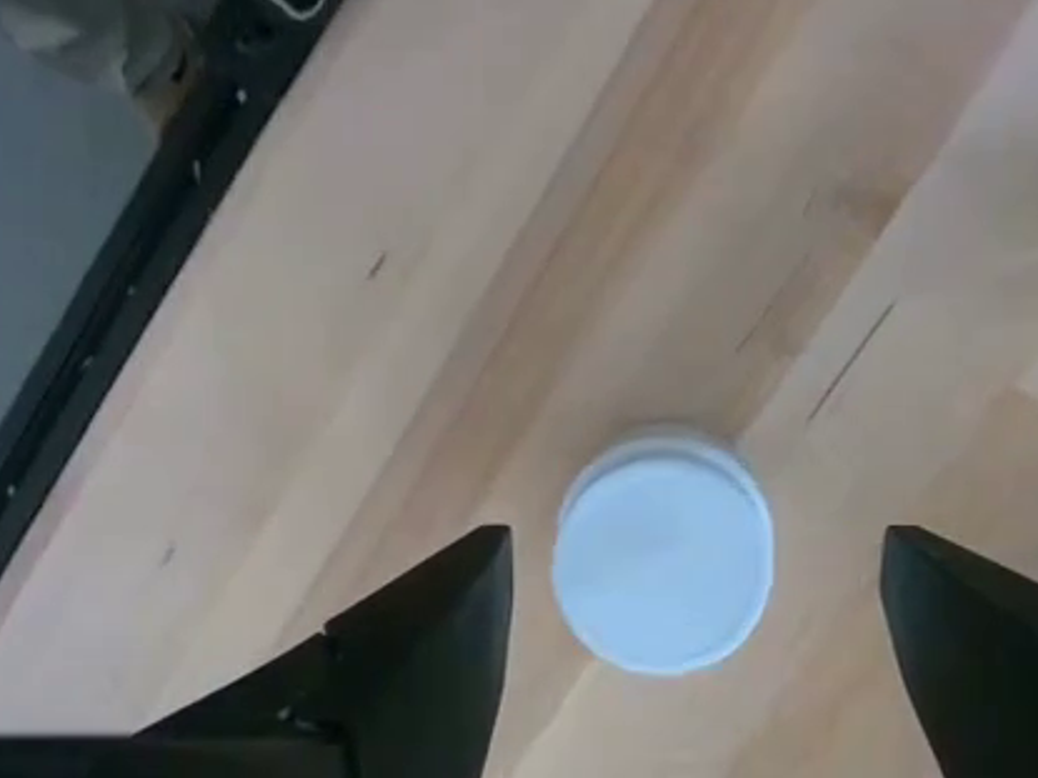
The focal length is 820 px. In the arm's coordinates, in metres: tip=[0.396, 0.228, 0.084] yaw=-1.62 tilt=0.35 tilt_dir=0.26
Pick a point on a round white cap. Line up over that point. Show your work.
Round white cap: pixel (669, 539)
Where the gripper would land: (719, 550)
Error right in the image ≈ -0.008 m
Error up in the image ≈ 0.003 m
Image right, in the arm's axes = (cos(yaw), sin(yaw)) = (cos(-1.62), sin(-1.62)) = (-0.049, -0.999)
Image up, in the arm's axes = (-sin(yaw), cos(yaw)) = (0.999, -0.049)
Move = error right × image right + error up × image up = -0.008 × (-0.049, -0.999) + 0.003 × (0.999, -0.049) = (0.003, 0.008) m
Target = tip + move = (0.396, 0.228) + (0.003, 0.008) = (0.399, 0.236) m
Length of the move = √(0.003² + 0.008²) = 0.009 m
Lined up to begin with (within 0.02 m)? 0.009 < 0.02, so yes
